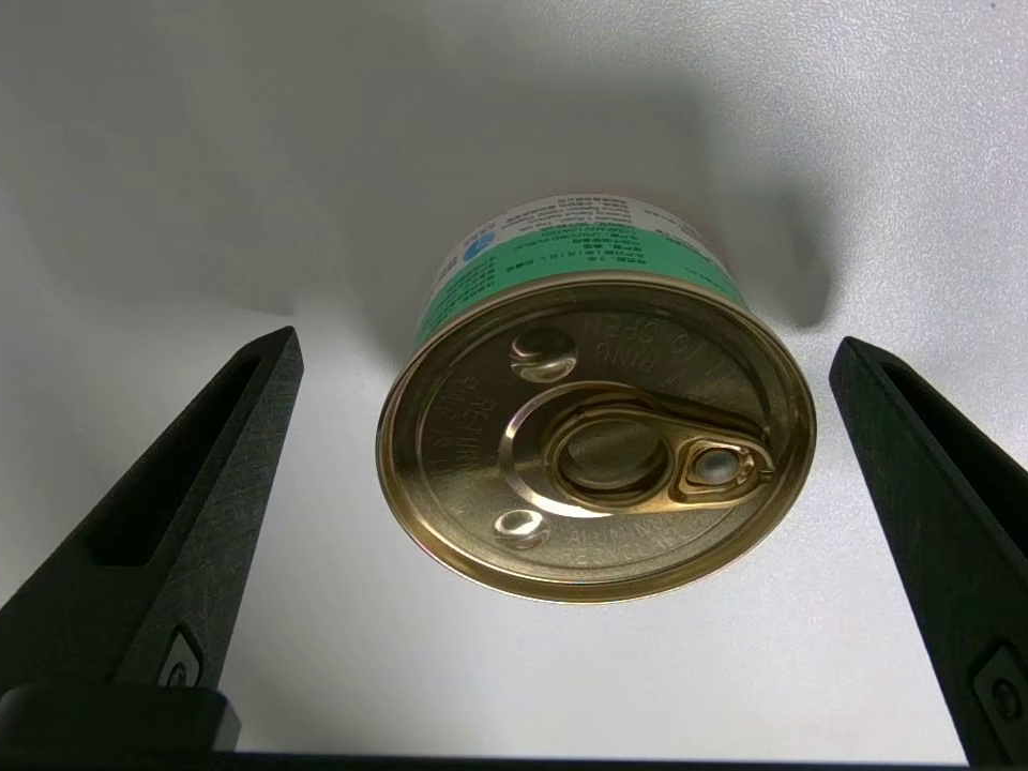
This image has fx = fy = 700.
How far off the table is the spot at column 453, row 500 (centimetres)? 3.6
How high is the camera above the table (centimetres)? 11.9
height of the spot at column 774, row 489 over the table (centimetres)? 3.7
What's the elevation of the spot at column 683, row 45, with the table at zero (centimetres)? 0.0
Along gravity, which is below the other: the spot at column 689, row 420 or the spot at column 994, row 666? spot at column 689, row 420
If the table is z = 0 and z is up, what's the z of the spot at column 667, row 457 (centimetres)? 3.7
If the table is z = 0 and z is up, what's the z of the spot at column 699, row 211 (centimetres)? 0.0
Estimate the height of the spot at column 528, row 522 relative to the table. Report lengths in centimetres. 3.7
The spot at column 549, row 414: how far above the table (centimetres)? 3.6
